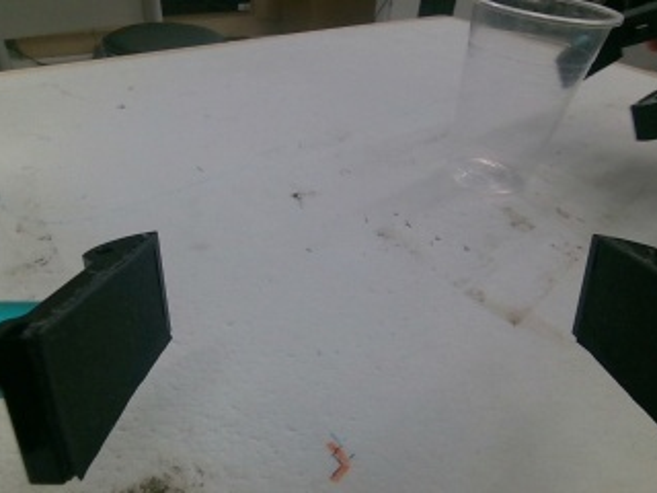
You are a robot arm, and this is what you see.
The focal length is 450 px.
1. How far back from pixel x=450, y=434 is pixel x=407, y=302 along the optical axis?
about 4.2 centimeters
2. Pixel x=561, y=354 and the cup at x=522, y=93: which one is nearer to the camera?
pixel x=561, y=354
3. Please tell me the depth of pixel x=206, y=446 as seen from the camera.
about 12.7 centimeters
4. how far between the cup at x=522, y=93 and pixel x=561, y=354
about 12.8 centimeters
